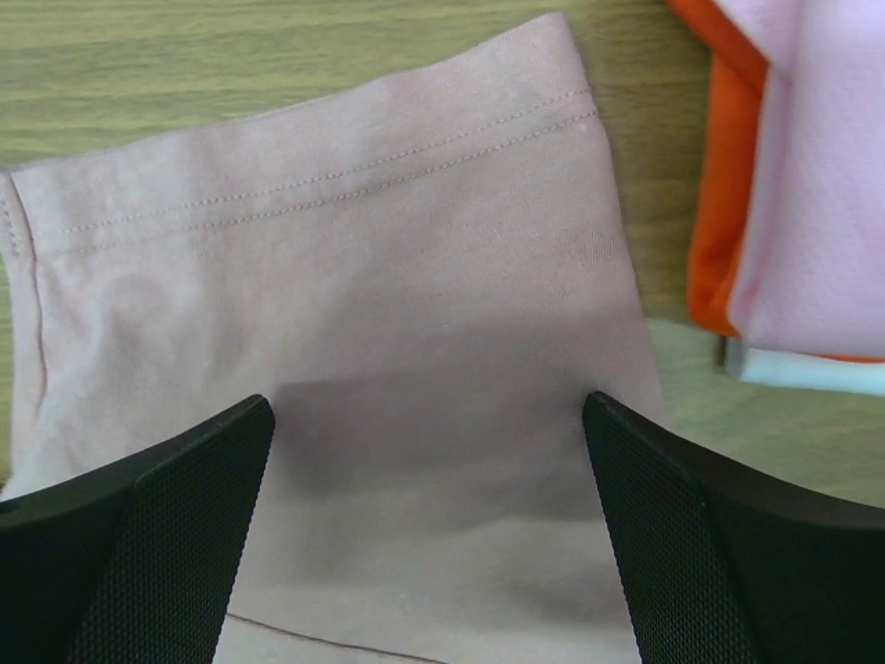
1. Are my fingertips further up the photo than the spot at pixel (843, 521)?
Yes.
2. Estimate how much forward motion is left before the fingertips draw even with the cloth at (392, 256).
About 1.3 in along the axis.
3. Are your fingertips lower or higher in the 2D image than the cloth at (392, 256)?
The fingertips are lower in the 2D image.
